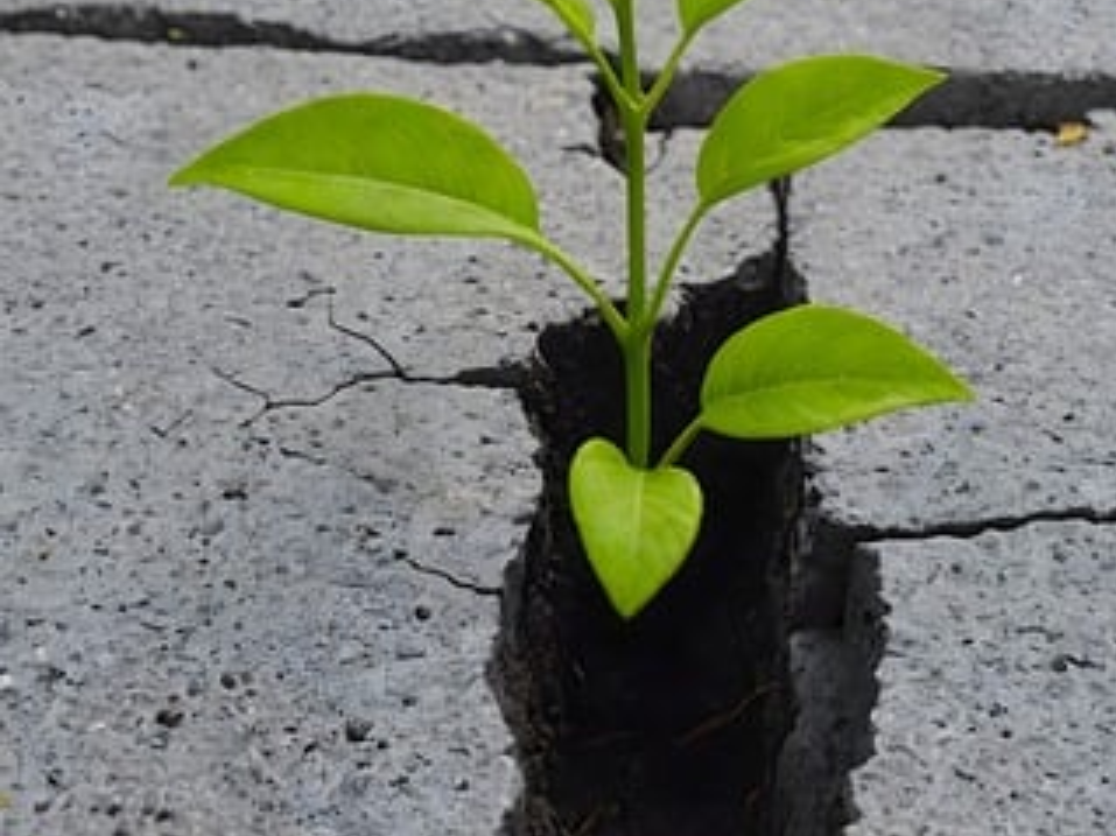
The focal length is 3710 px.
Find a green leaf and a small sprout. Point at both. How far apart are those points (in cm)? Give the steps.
Green leaf: at (379, 169), depth ~ 62.5 cm
Small sprout: at (732, 155), depth ~ 64.0 cm
Gap across the image ~ 6.0 cm
Depth gap = 64.0 - 62.5 = 1.5 cm
Distance = sqrt(gap across the image**2 + depth gap**2) = sqrt(6.0**2 + 1.5**2) = 6.2 cm
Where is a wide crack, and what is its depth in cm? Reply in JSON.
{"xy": [680, 767], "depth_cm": 67.3}
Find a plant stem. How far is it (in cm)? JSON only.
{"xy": [638, 215], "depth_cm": 65.5}
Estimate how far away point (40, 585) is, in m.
0.645
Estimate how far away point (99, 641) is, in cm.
63.3
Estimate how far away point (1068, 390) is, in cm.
69.3
